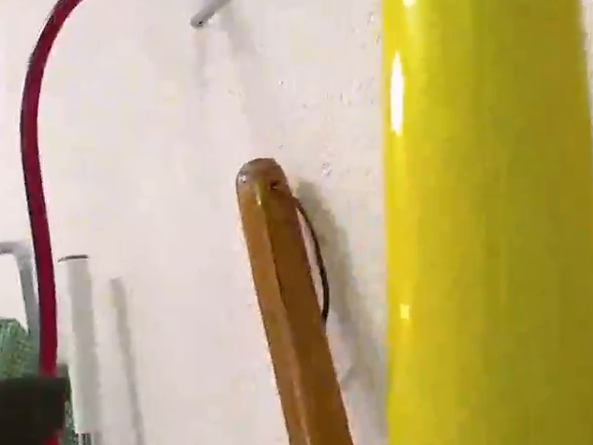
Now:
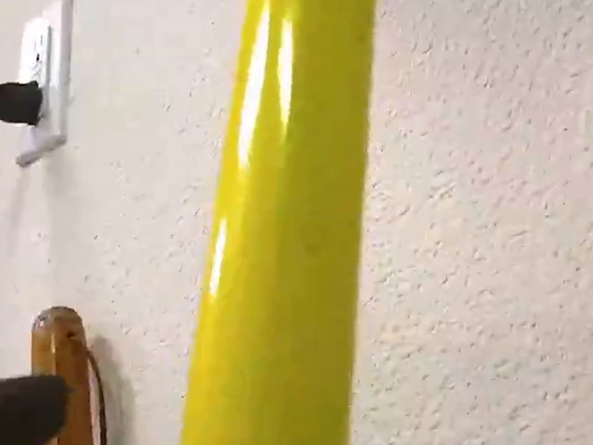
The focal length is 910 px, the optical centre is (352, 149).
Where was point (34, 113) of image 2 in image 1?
out of view
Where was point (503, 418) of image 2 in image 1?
out of view
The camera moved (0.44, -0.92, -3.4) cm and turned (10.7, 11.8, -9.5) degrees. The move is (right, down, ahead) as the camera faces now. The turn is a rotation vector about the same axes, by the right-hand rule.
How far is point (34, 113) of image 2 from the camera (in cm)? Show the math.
Same point in image 1: out of view, so can't triangulate
Estimated depth ≈ 62.3 cm
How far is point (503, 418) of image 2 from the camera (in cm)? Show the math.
Same point in image 1: out of view, so can't triangulate
Estimated depth ≈ 31.9 cm
